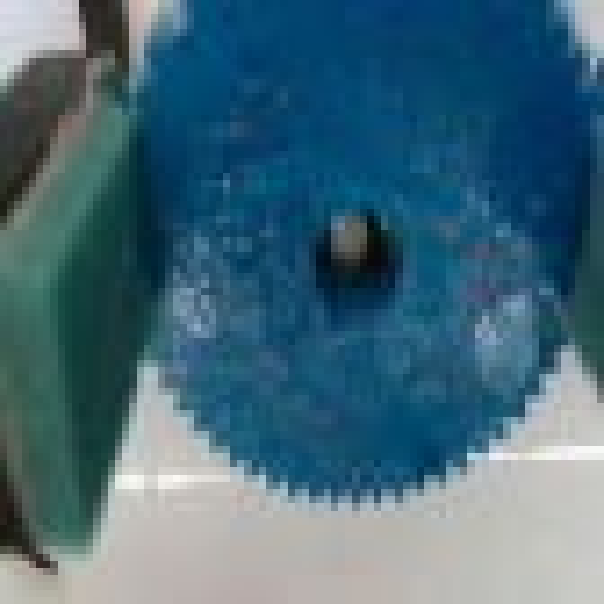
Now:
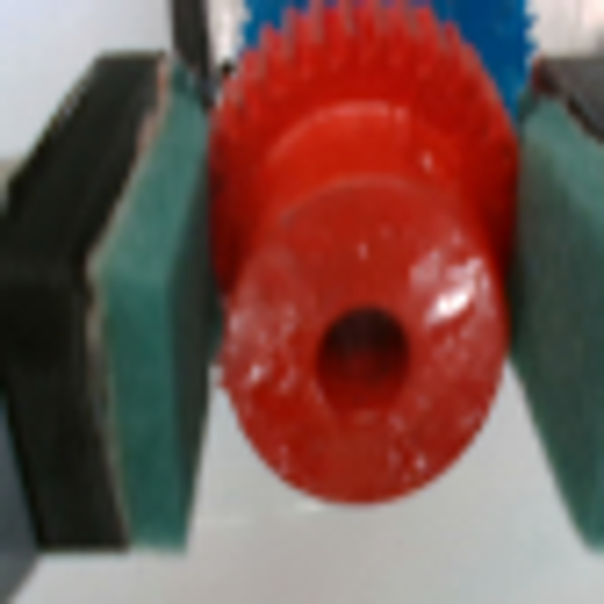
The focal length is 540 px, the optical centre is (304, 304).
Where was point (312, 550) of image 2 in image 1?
[285, 518]
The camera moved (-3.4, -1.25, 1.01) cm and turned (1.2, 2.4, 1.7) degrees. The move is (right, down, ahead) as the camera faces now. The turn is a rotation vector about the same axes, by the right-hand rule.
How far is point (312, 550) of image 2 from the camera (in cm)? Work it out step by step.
Same point in image 1: (285, 518)
Lens distortion: too large to triangulate
Estimated depth ≈ 40.8 cm
